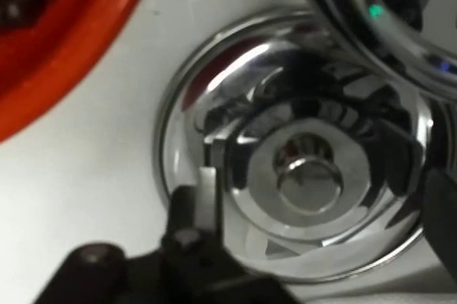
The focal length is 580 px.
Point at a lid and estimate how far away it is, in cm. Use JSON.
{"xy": [320, 136], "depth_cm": 16.0}
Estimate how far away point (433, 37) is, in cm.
12.1
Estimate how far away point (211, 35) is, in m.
0.161
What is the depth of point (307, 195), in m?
0.164
